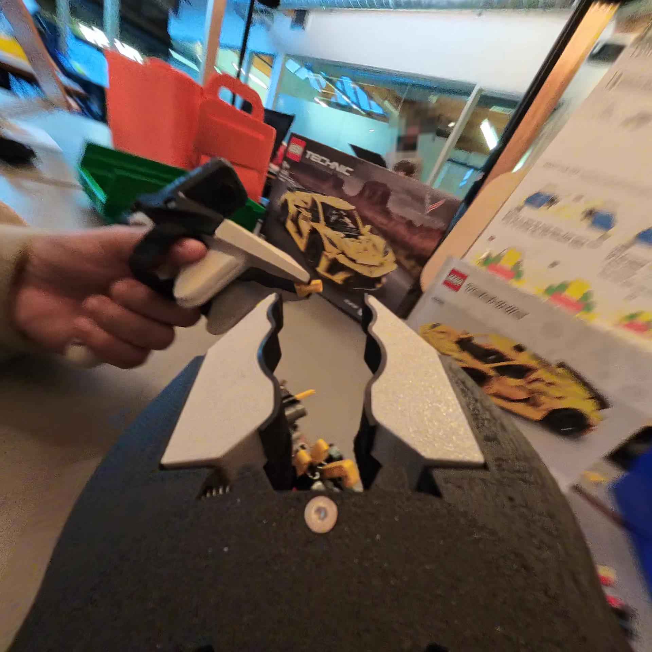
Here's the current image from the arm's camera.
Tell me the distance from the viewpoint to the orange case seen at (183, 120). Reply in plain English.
625 mm from the camera.
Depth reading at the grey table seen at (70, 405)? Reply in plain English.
The depth is 205 mm.
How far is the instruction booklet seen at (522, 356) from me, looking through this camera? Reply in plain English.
The depth is 339 mm.
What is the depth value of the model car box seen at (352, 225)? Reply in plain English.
Around 524 mm.
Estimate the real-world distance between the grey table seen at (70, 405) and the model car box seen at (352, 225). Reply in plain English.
That's roughly 473 mm.
